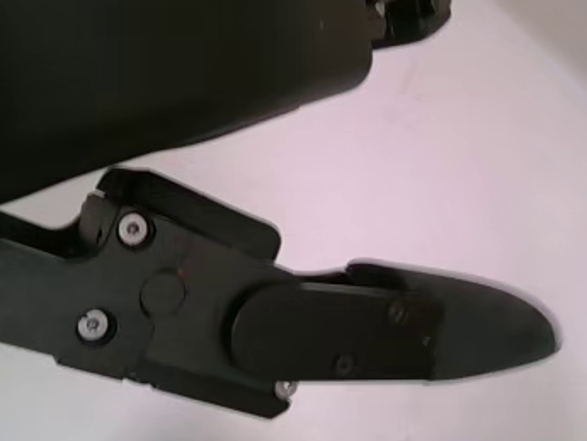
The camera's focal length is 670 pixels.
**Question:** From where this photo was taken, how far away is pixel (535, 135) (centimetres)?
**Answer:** About 41.2 cm.

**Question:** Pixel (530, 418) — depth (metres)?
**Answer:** About 0.323 m.

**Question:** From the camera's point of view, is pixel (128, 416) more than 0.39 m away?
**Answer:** No.

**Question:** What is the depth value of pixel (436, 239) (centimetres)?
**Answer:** About 33.9 cm.

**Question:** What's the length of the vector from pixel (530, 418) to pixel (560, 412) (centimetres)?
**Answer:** About 2.3 cm.

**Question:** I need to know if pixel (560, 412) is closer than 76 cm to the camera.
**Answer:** Yes.

